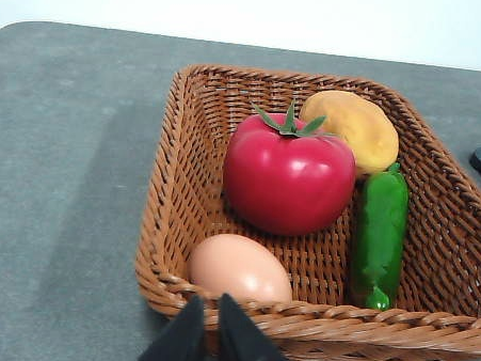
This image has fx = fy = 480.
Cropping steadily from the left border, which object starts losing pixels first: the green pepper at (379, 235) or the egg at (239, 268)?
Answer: The egg
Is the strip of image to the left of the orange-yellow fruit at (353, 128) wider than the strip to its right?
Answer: Yes
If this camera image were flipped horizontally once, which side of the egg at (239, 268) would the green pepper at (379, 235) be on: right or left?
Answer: Left
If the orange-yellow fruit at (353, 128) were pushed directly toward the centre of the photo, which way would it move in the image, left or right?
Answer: Left
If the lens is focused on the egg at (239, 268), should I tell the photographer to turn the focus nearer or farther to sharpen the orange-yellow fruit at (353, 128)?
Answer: Farther
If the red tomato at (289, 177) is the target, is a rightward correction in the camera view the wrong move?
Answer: No
